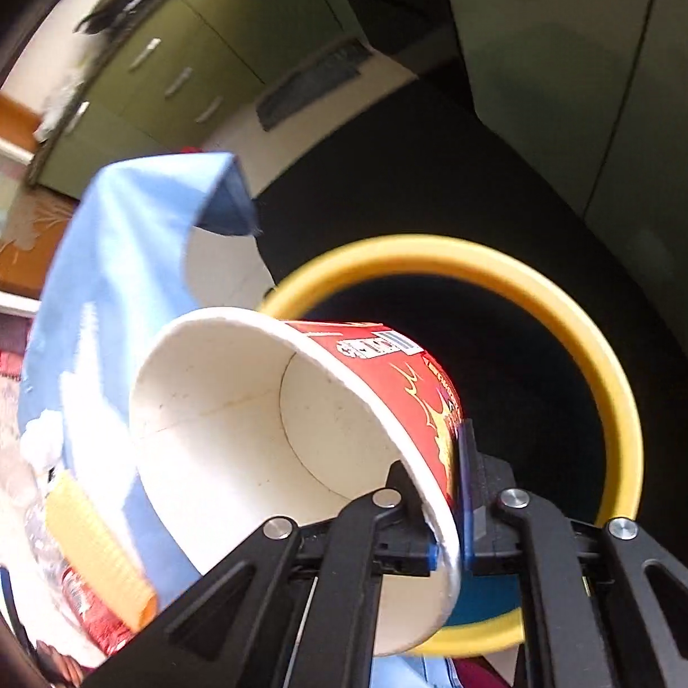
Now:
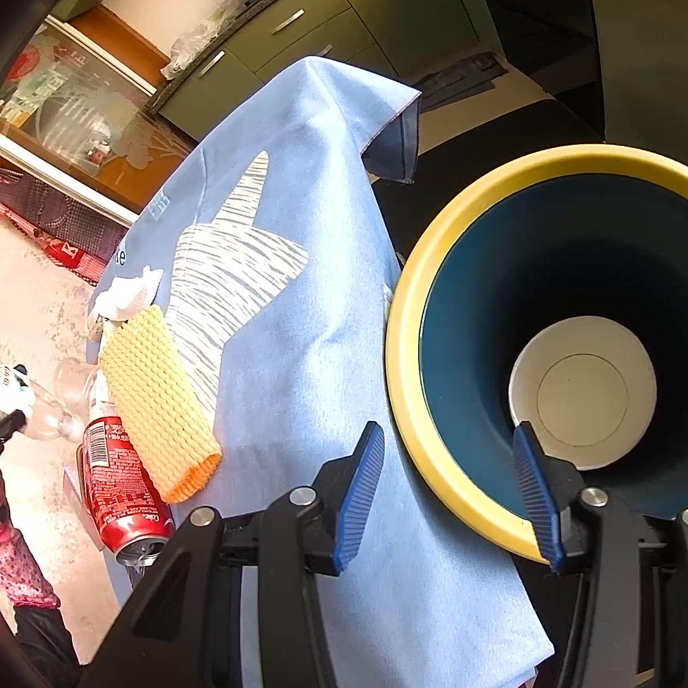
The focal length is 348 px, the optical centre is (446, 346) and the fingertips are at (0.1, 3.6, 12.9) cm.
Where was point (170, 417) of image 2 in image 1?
[112, 574]
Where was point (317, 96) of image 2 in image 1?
[112, 231]
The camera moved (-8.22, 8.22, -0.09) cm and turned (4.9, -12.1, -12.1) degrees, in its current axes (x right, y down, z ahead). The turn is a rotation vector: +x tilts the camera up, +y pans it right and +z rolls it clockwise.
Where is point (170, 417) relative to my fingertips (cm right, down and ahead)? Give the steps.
Same point in image 1: (112, 574)
Lens distortion: too large to triangulate
Depth ≈ 15.0 cm
Right of the camera ≈ -15.9 cm
Down from the camera ≈ 4.1 cm
Offset = (right, down, depth) − fingertips = (-15.9, 4.1, 15.0) − (0.1, 3.6, 12.9) = (-16.0, 0.5, 2.1) cm
Between the fingers? no
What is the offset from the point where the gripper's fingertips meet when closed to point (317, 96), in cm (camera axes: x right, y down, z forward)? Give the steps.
Same point in image 1: (112, 231)
Lens distortion: significant, but it mostly cancels in the depth
With the camera's turn undone = (112, 231) rotated by (-4.9, 12.1, 12.1) degrees = (259, 228)
Disparity in y = 228 − 96 = 132 px
Pixels from centre = 228 − 346 = -118 px
Depth = (focal length × move down − pixels from centre × move ahead) ÷ disparity = (348 × 8.22 − (-118) × (-0.09)) ÷ 132 = (2860.56 − 10.62) ÷ 132 = 2849.94 ÷ 132 = 21.6 cm
Right of the camera ≈ -10.6 cm
Down from the camera ≈ -20.5 cm
Offset = (right, down, depth) − fingertips = (-10.6, -20.5, 21.6) − (0.1, 3.6, 12.9) = (-10.7, -24.1, 8.7) cm
Between the fingers? no
